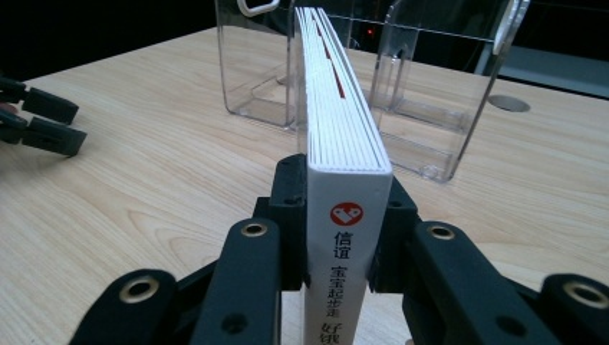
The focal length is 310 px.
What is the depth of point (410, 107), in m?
0.37
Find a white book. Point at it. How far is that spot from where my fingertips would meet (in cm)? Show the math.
Where the fingertips would meet: pixel (328, 190), depth: about 11.2 cm
White book: pixel (349, 176), depth: about 6.6 cm
Forward = object depth - fingertip depth = 6.6 - 11.2 = -4.6 cm
Right of the fingertips: about 0.1 cm
Down from the fingertips: about -0.6 cm
Total distance = sqrt(forward^2 + right^2 + down^2) = sqrt((-4.6)^2 + 0.1^2 + (-0.6)^2) = 4.6 cm
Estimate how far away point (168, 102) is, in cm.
36.7
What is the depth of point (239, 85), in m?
0.35
